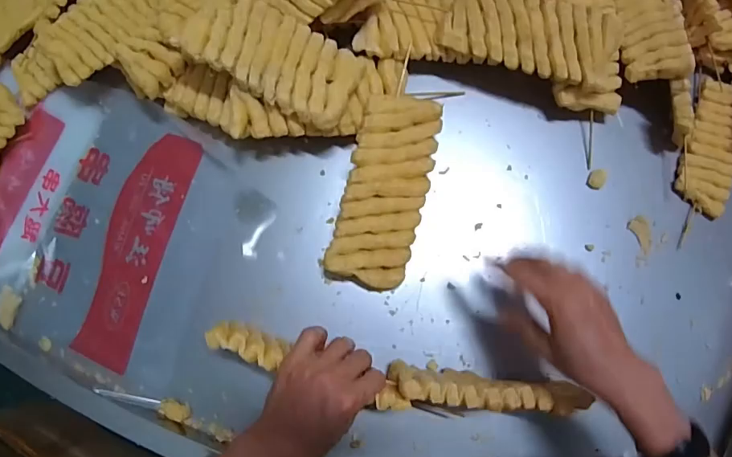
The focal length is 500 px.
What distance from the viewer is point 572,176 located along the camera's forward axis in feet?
1.55

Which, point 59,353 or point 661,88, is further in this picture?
point 661,88

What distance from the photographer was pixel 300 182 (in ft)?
1.53

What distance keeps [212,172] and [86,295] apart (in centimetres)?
19.3

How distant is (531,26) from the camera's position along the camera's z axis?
41.4 cm

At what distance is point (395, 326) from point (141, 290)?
0.25 metres

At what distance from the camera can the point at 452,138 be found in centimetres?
47.4

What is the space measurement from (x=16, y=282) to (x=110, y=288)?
12.8cm

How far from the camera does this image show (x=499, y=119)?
1.573 feet

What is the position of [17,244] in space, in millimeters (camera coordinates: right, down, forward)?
(-396, 19, 459)

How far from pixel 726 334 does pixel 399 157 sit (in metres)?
0.42

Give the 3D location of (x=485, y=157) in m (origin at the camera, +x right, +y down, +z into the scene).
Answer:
(0.117, -0.069, 0.473)

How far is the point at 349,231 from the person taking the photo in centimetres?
43.1

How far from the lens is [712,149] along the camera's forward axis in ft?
1.49

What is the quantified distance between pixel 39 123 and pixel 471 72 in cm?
49.7

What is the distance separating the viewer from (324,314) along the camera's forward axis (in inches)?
17.68

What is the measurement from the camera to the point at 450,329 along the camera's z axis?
17.64 inches

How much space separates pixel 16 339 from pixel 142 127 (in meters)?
0.28

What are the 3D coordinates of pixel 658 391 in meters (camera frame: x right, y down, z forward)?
(0.206, 0.116, 0.291)
